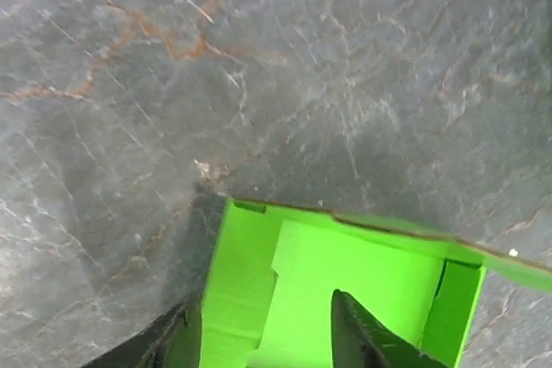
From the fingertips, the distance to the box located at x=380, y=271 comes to 11 centimetres.
